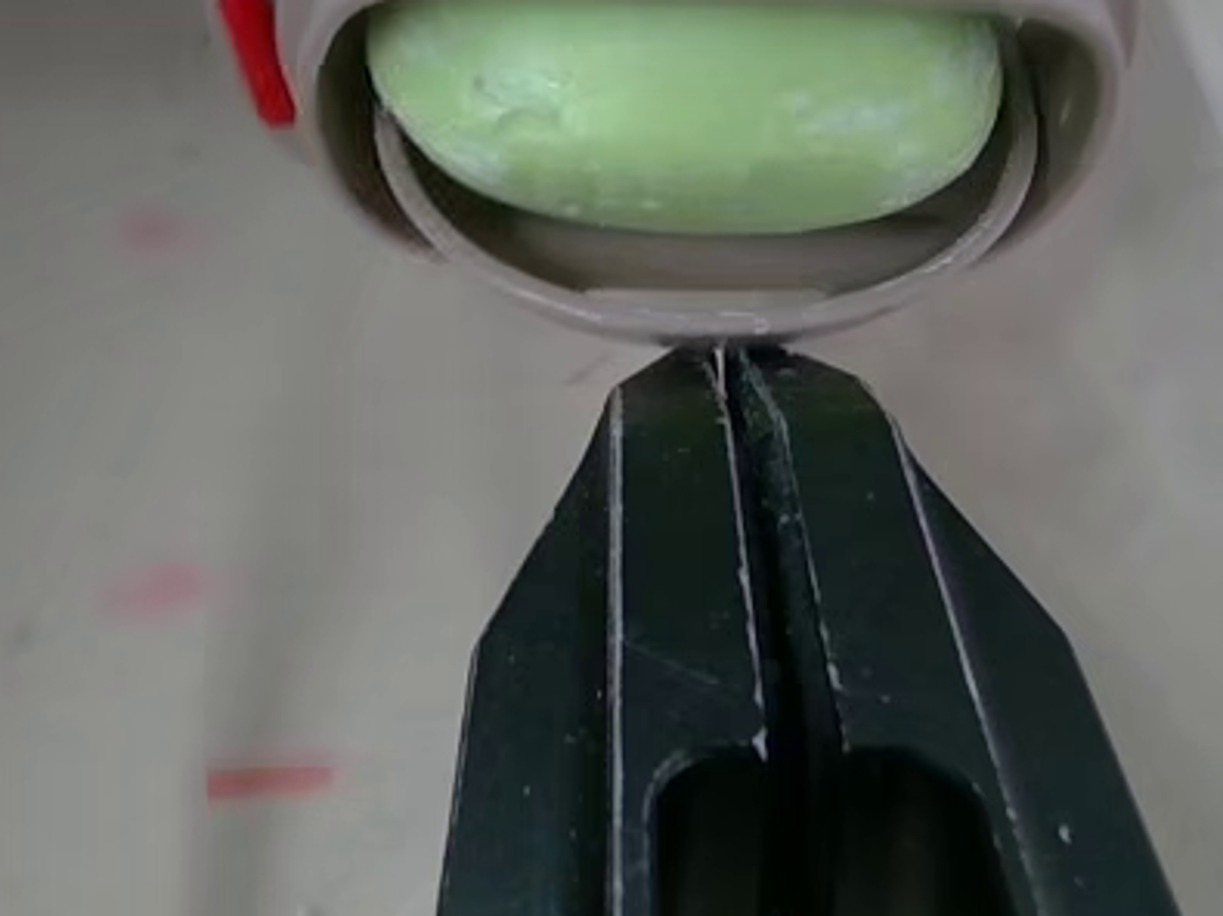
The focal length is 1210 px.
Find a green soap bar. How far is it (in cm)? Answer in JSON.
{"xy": [626, 112], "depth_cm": 7.5}
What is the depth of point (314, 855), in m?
0.10
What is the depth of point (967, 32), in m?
0.08
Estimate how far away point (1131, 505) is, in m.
0.12
